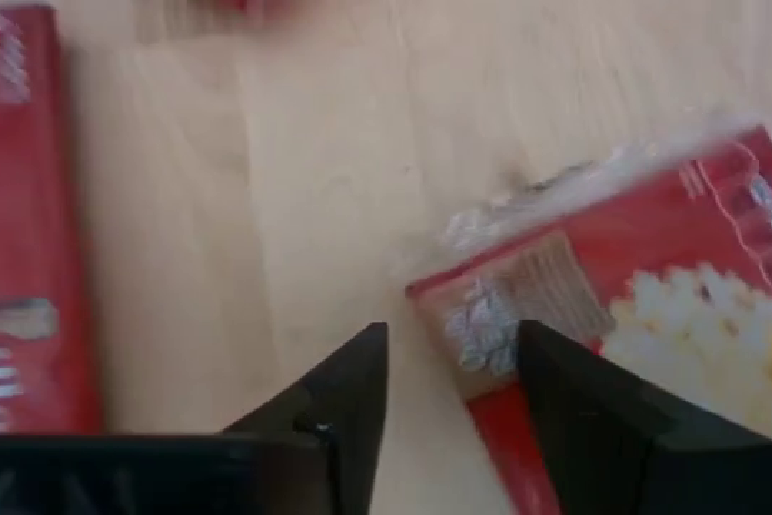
The popcorn bag at (22,385) sits on which side of the fingers, left or right?
left

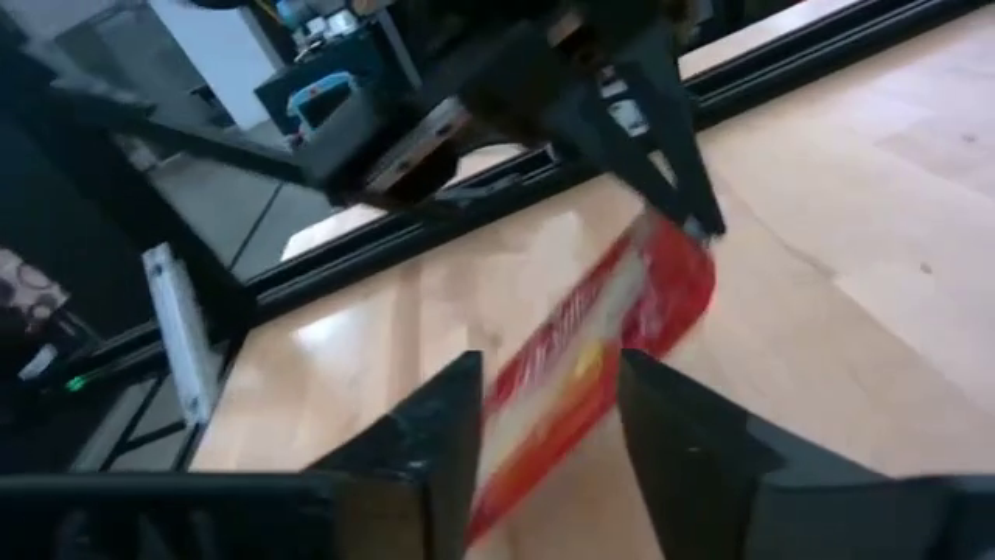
The popcorn bag at (633,305) sits on which side of the fingers, left or right?
right

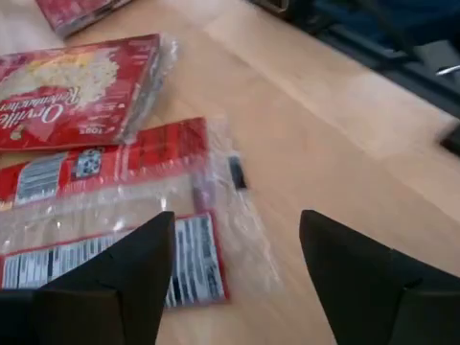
The popcorn bag at (62,99) sits on which side of the fingers, left or right?
left

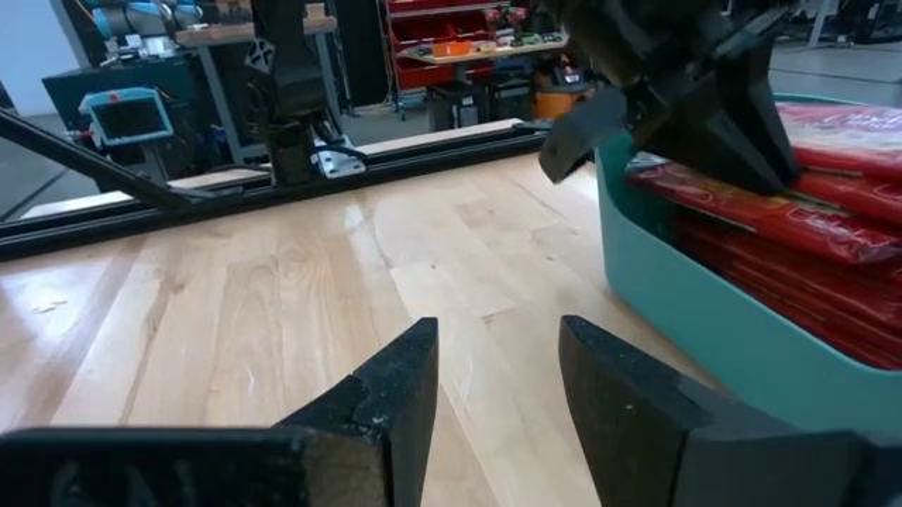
The basket at (775,365) sits on which side of the fingers, left or right?
right

